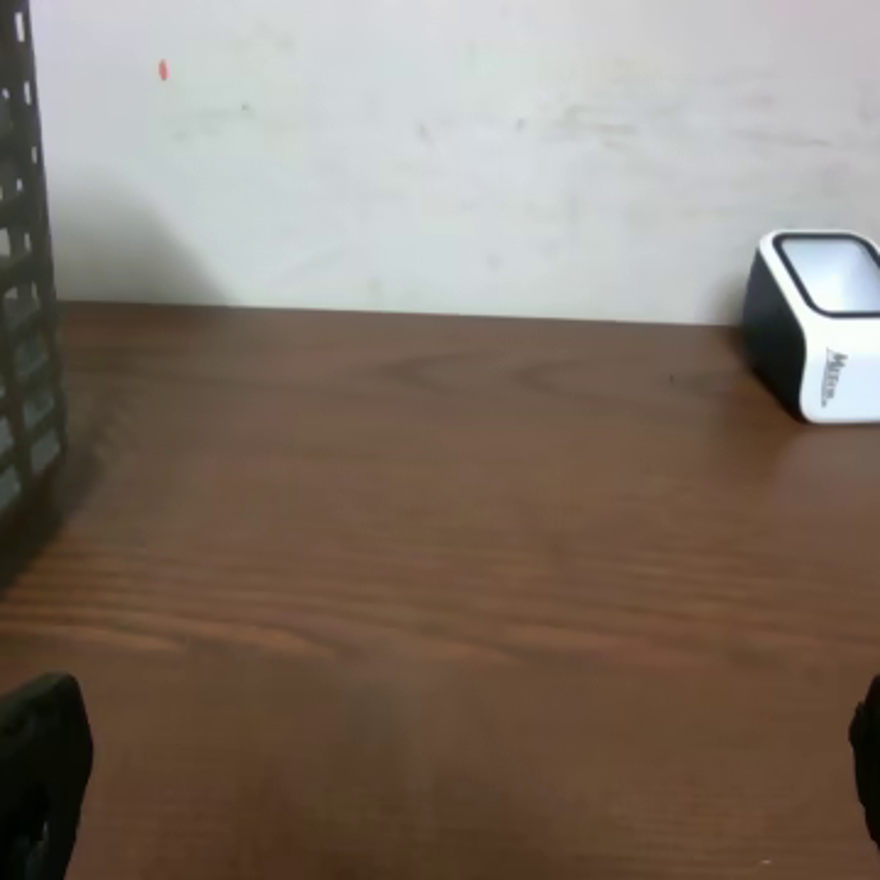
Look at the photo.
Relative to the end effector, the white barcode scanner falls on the right.
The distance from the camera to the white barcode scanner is 47 cm.
